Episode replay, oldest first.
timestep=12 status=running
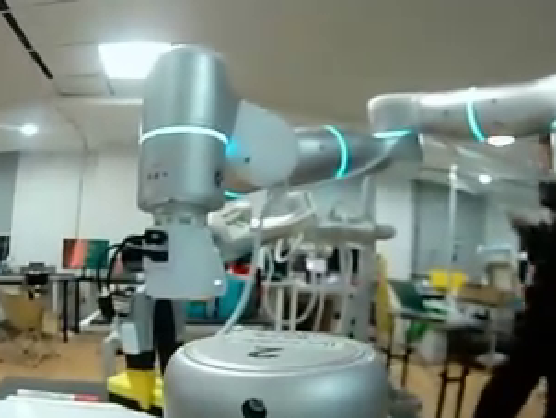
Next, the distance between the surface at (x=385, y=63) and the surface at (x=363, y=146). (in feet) 8.8ft
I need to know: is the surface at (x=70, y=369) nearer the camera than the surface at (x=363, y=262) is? Nope
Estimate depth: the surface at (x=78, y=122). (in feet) 13.4ft
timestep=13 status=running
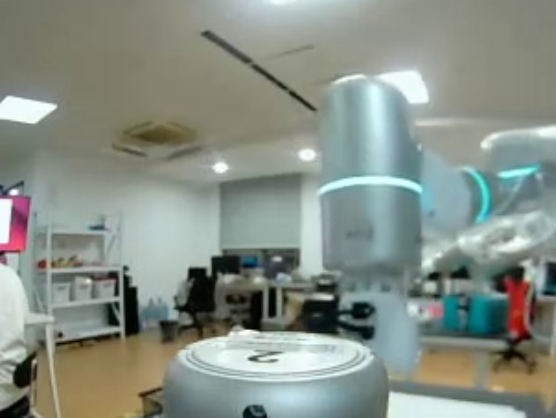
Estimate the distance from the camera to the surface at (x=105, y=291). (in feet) 15.7ft
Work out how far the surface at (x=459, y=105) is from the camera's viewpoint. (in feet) 11.6ft
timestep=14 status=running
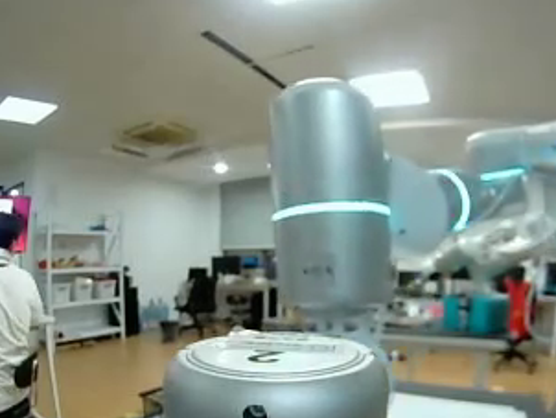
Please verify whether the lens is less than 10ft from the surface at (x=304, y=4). Yep
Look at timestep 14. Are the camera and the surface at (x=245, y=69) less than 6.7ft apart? Nope
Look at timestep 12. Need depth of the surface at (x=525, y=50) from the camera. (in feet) 7.5ft
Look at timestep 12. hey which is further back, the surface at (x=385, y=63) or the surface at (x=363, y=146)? The surface at (x=385, y=63)
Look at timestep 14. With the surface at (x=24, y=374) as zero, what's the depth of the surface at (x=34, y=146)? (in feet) 10.0ft
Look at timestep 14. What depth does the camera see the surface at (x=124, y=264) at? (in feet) 17.4ft
